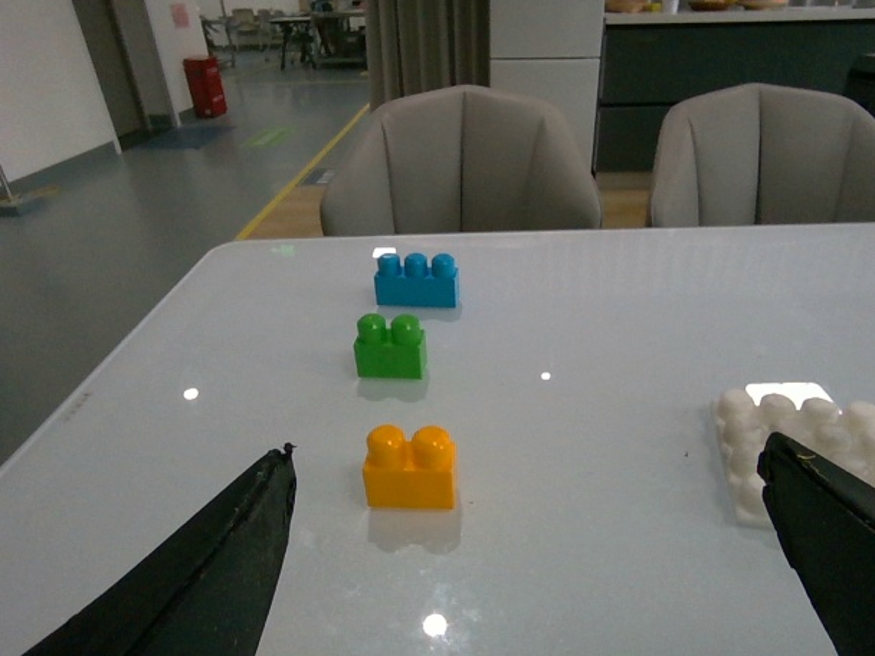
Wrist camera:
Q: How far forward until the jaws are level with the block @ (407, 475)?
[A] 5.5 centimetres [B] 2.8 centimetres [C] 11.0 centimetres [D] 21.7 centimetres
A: [D] 21.7 centimetres
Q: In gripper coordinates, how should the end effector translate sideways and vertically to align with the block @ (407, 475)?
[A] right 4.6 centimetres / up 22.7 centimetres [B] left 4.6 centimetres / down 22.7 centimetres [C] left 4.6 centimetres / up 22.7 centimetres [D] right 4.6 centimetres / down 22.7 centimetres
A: [B] left 4.6 centimetres / down 22.7 centimetres
